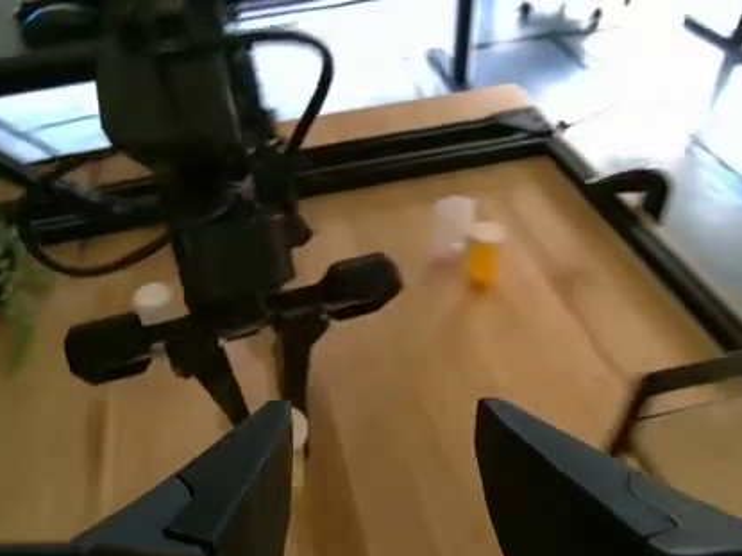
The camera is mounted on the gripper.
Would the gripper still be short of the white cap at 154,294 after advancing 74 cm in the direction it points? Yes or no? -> No.
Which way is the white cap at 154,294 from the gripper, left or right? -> left
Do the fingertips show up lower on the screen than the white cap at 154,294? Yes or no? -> Yes.
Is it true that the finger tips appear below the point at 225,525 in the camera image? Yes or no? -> No.
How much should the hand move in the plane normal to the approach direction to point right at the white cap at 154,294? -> Left by 16.0 cm, down by 8.8 cm.
